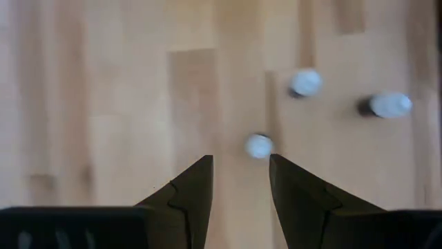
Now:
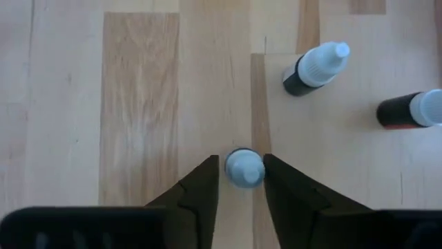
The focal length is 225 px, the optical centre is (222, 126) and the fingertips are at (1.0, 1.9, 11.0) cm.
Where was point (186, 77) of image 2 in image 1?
[223, 92]
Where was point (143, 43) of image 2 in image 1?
[194, 71]
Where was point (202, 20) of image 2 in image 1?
[231, 51]
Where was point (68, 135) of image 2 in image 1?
[152, 133]
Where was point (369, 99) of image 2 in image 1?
[352, 96]
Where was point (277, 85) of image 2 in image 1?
[284, 92]
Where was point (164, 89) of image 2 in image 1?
[209, 100]
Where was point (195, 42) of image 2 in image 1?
[227, 67]
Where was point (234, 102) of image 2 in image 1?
[255, 106]
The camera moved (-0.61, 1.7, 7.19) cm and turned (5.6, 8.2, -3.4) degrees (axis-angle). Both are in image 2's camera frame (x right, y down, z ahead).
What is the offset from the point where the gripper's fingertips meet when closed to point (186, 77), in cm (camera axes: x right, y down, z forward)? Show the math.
In image 1: (223, 92)
Lens distortion: small
With the camera's turn undone = (223, 92) rotated by (-5.6, -8.2, 3.4) degrees = (192, 113)
Disparity in y = 113 - 77 = 36 px
Pixels from centre = 113 - 126 = -13 px
Depth = (focal length * move down - pixels from centre * move ahead) / disparity = (225 * 1.7 - (-13) * 7.19) / 36 = (382.5 - (-93.47)) / 36 = 475.97 / 36 = 13.2 cm
Right of the camera = (x - centre x) * depth / focal length = (186 - 222) * 13.2 / 225 = -2.1 cm
Down from the camera = (y - centre y) * depth / focal length = (77 - 126) * 13.2 / 225 = -2.9 cm
Offset = (right, down, depth) - fingertips = (-2.1, -2.9, 13.2) - (1.0, 1.9, 11.0) = (-3.1, -4.8, 2.2) cm
If I closed now, would that point be between the fingertips? no
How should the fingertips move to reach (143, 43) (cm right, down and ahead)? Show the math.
In image 1: (194, 71)
Lens distortion: small
With the camera's turn undone = (194, 71) rotated by (-5.6, -8.2, 3.4) degrees = (164, 90)
Disparity in y = 90 - 43 = 47 px
Pixels from centre = 90 - 126 = -36 px
Depth = (focal length * move down - pixels from centre * move ahead) / disparity = (225 * 1.7 - (-36) * 7.19) / 47 = (382.5 - (-258.84)) / 47 = 641.34 / 47 = 13.6 cm
Right of the camera = (x - centre x) * depth / focal length = (143 - 222) * 13.6 / 225 = -4.8 cm
Down from the camera = (y - centre y) * depth / focal length = (43 - 126) * 13.6 / 225 = -5.0 cm
Offset = (right, down, depth) - fingertips = (-4.8, -5.0, 13.6) - (1.0, 1.9, 11.0) = (-5.8, -6.9, 2.6) cm
If I closed now, would that point be between the fingertips? no
